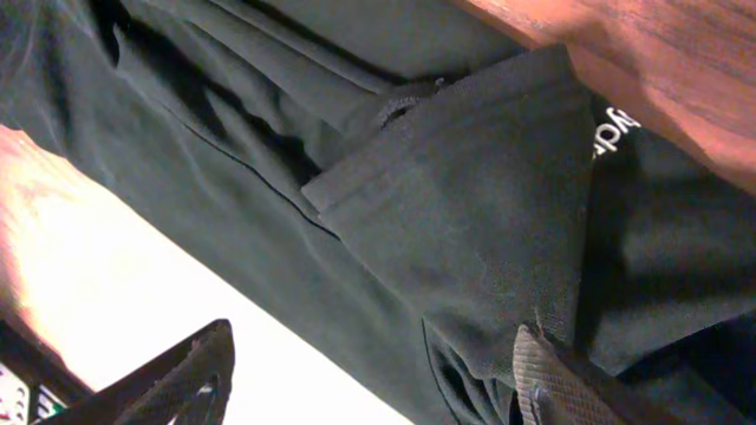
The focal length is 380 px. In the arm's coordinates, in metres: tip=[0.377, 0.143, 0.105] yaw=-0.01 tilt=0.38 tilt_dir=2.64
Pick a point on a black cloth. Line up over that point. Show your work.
Black cloth: at (474, 224)
Spot straight below the gripper: (431, 256)
Error right in the image ≈ 0.017 m
Error up in the image ≈ 0.015 m
Image right, in the arm's axes = (cos(yaw), sin(yaw)) = (cos(-0.01), sin(-0.01)) = (1.000, -0.010)
Image up, in the arm's axes = (-sin(yaw), cos(yaw)) = (0.010, 1.000)
Move = error right × image right + error up × image up = 0.017 × (1.000, -0.010) + 0.015 × (0.010, 1.000) = (0.017, 0.015) m
Target = tip + move = (0.377, 0.143) + (0.017, 0.015) = (0.394, 0.158) m
Length of the move = √(0.017² + 0.015²) = 0.023 m
Lined up to begin with (within 0.02 m)? 0.023 ≥ 0.02, so no
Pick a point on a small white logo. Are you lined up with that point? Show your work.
Small white logo: at (612, 128)
Spot straight below the gripper: (431, 256)
Error right in the image ≈ 0.066 m
Error up in the image ≈ 0.053 m
Image right, in the arm's axes = (cos(yaw), sin(yaw)) = (cos(-0.01), sin(-0.01)) = (1.000, -0.010)
Image up, in the arm's axes = (-sin(yaw), cos(yaw)) = (0.010, 1.000)
Move = error right × image right + error up × image up = 0.066 × (1.000, -0.010) + 0.053 × (0.010, 1.000) = (0.067, 0.052) m
Target = tip + move = (0.377, 0.143) + (0.067, 0.052) = (0.444, 0.195) m
Length of the move = √(0.067² + 0.052²) = 0.085 m
Lined up (within 0.02 m)? 0.085 ≥ 0.02, so no
